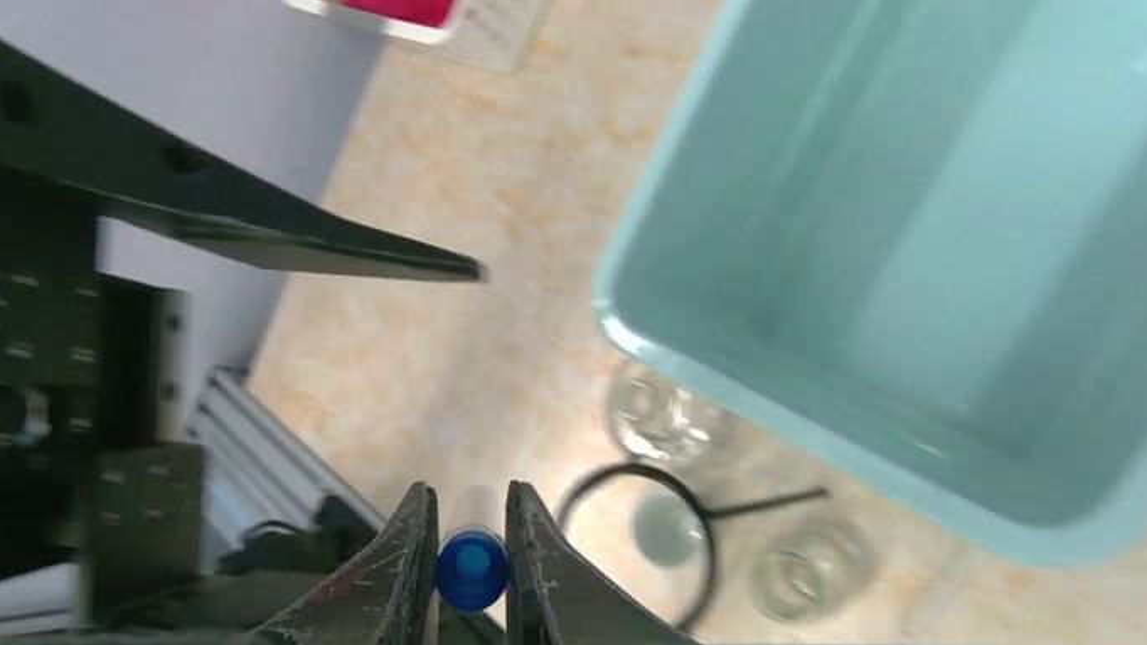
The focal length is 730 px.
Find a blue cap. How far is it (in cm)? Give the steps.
Location: (474, 554)
Edge pixels: (471, 529), (471, 610)
Size in the image = 610 - 529 = 81 px
Actual size ~ 1.3 cm
Depth = focal length * actual size / size in the image = 730 * 1.3 / 81 = 11.7 cm
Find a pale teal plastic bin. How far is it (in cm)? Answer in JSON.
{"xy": [905, 265], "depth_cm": 38.3}
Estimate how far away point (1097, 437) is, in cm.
28.8
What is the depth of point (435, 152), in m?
0.587
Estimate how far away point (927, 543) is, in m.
0.372
